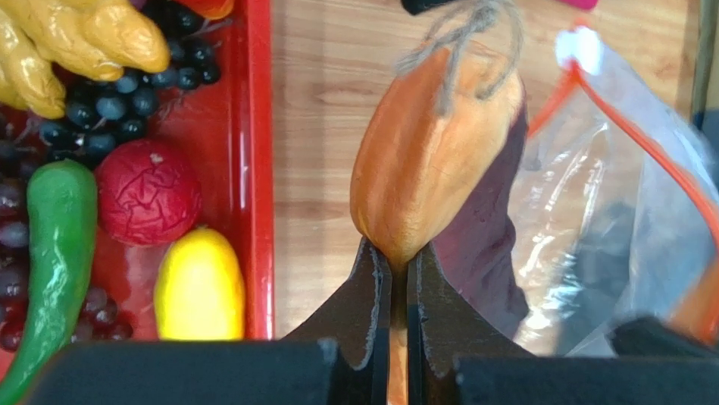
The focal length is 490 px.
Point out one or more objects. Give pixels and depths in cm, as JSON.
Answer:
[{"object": "orange toy vegetable", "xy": [430, 153], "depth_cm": 11.0}]

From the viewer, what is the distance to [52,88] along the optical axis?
0.995ft

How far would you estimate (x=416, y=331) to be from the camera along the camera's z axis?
0.08m

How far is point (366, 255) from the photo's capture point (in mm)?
122

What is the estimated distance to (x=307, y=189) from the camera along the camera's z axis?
404mm

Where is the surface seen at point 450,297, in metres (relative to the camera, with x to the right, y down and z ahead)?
(0.018, 0.019, 0.096)

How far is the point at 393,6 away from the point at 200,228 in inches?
9.13

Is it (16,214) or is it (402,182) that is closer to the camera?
(402,182)

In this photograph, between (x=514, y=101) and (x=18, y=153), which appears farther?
(x=18, y=153)

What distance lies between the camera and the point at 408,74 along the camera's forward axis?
118mm

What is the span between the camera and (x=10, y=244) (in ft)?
0.95

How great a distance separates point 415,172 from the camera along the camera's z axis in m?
0.11

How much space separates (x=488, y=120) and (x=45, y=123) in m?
0.30

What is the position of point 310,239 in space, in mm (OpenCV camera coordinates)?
(-39, 30, 411)

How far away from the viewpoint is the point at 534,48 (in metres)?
0.45

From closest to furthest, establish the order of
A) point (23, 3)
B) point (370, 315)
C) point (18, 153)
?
point (370, 315) → point (23, 3) → point (18, 153)

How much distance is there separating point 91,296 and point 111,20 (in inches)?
6.58

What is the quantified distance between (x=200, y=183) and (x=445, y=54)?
0.26 meters
